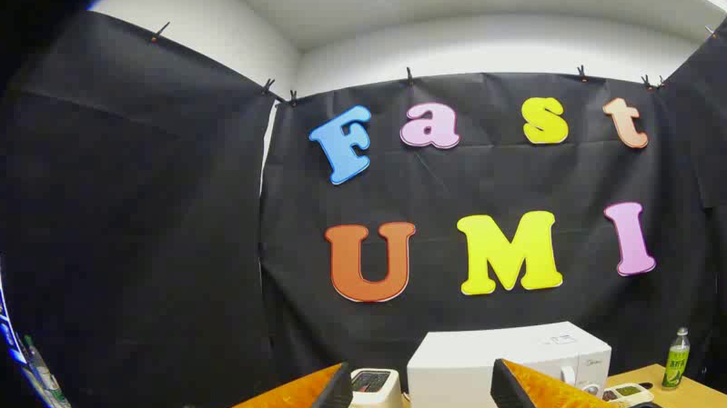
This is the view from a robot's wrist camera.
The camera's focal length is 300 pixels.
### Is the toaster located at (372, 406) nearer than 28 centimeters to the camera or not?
no

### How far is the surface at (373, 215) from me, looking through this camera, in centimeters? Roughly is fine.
I'd say 100 centimeters.

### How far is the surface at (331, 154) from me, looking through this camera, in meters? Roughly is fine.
It's roughly 1.10 meters from the lens.

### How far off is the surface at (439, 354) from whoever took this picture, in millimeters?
Somewhere near 493 millimeters.

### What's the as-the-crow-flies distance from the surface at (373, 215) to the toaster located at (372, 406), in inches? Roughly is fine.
Around 27 inches, point to point.

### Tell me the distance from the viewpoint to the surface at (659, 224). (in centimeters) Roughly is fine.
The depth is 63 centimeters.

